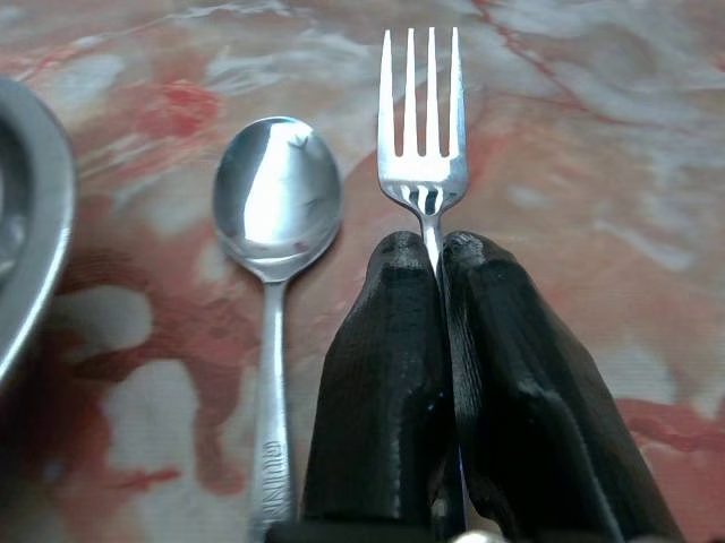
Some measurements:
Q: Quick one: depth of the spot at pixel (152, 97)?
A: 8.0 in
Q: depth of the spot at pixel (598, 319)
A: 5.2 in
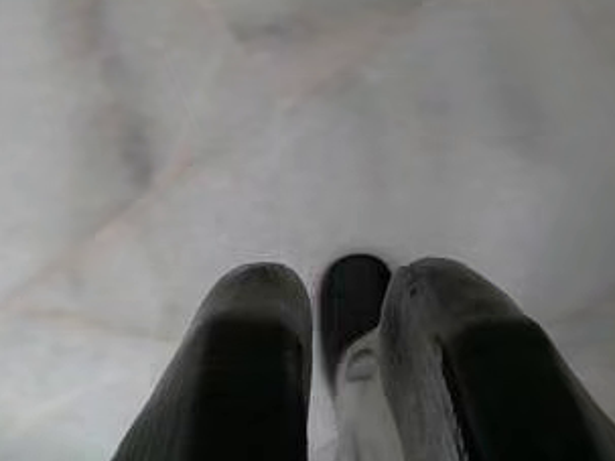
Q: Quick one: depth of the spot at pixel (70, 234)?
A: 26.4 in
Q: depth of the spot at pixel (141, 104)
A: 26.4 in
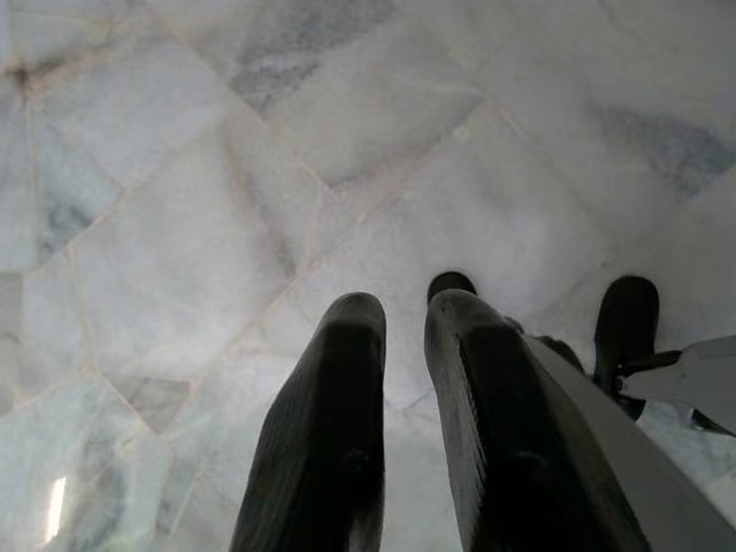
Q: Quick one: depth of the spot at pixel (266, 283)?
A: 27.2 in
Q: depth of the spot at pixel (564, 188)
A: 25.0 in
